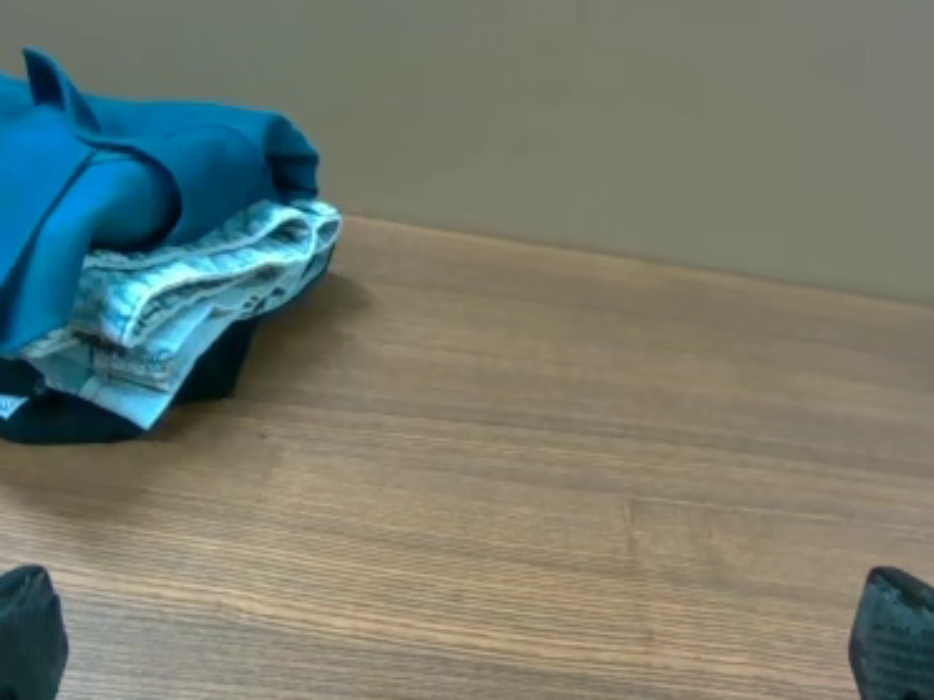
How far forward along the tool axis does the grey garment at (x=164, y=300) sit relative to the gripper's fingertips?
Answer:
Roughly 243 millimeters.
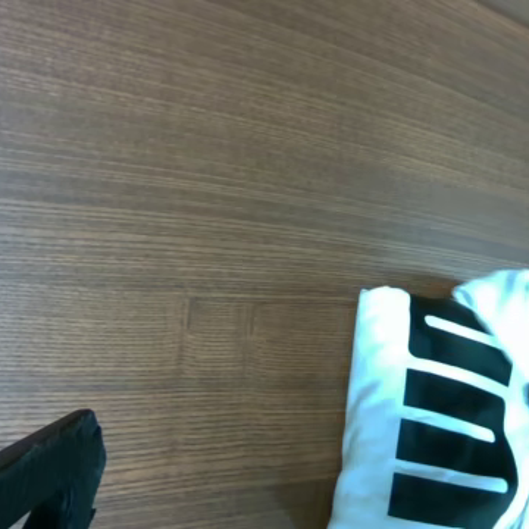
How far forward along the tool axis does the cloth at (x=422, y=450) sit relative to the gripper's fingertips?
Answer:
Roughly 133 millimeters.
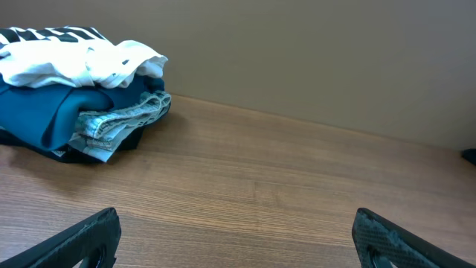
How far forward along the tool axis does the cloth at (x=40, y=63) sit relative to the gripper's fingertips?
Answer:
Roughly 214 millimeters.
